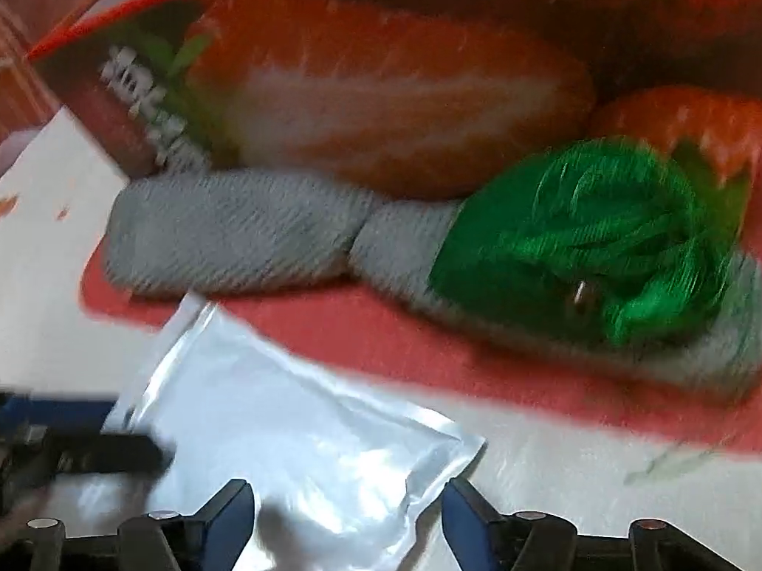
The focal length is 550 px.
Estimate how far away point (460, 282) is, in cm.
15.2
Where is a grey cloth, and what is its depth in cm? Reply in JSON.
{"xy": [233, 232], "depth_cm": 22.4}
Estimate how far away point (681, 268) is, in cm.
12.2
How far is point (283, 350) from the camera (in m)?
0.22
